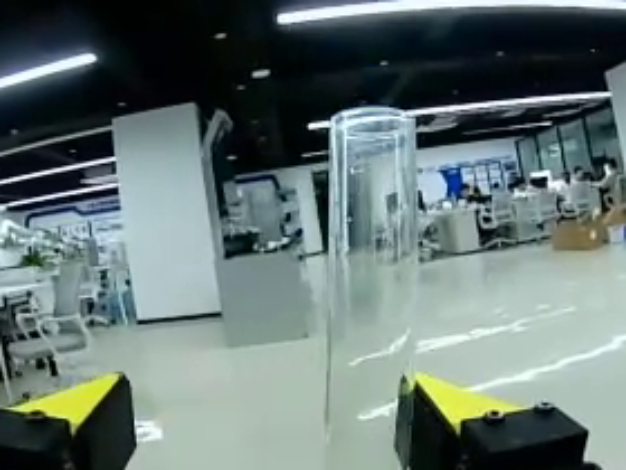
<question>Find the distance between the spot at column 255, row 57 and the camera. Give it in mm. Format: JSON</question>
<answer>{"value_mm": 4076}</answer>
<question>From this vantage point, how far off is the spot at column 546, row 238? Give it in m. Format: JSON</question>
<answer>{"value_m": 5.921}</answer>
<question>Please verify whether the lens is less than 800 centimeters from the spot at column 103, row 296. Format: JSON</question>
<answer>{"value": true}</answer>
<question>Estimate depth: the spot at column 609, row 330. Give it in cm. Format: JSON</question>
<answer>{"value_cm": 259.2}</answer>
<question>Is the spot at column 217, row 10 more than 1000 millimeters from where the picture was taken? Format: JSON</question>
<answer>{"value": true}</answer>
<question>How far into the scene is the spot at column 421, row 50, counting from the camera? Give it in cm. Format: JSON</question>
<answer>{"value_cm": 455.8}</answer>
